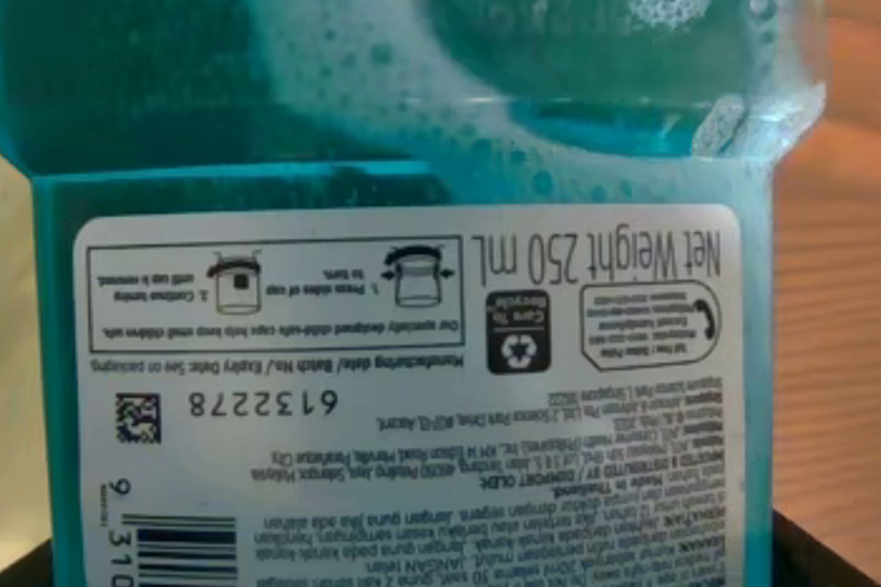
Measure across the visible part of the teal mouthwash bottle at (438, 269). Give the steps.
True span ≈ 6.4 cm
Edge pixels: (39, 269), (771, 269)
Span in the image = 771 − 39 = 732 px
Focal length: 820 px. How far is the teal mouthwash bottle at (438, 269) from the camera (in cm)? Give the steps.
Distance = focal length × true span / span in the image = 820 × 6.4 / 732 = 7.2 cm
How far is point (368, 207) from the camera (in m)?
0.067
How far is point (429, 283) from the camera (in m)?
0.067
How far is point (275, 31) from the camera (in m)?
0.066
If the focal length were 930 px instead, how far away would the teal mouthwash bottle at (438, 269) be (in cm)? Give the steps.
Distance = focal length × true span / span in the image = 930 × 6.4 / 732 = 8.1 cm
